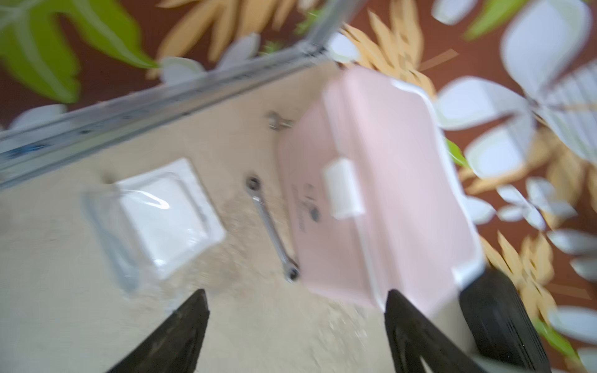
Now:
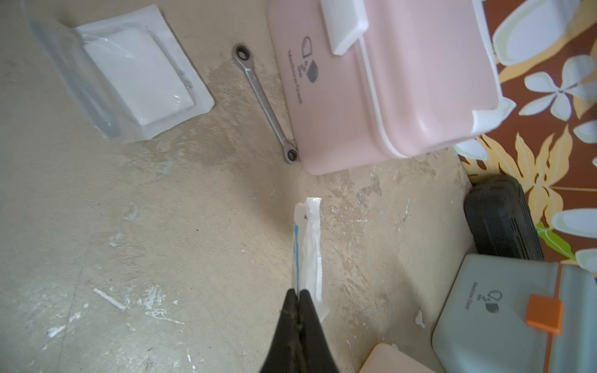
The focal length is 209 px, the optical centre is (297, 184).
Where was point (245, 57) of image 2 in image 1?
[255, 185]
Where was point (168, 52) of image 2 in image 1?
[190, 192]
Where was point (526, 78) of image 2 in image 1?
[499, 190]
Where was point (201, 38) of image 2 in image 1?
[218, 174]
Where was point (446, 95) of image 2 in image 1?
[430, 269]
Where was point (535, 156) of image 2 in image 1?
[519, 254]
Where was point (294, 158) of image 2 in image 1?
[295, 275]
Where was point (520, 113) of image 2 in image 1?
[499, 216]
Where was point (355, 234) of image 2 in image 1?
[353, 350]
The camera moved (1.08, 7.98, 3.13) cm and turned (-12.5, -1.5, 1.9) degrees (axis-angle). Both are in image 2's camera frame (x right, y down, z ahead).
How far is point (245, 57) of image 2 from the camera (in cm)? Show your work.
Match in image 1: (255, 185)
Lens distortion: small, but non-square pixels can throw off triangulation
Depth by eye ≈ 24.2 cm
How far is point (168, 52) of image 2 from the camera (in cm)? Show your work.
Match in image 1: (190, 192)
Lens distortion: small, but non-square pixels can throw off triangulation
Depth by eye ≈ 20.0 cm
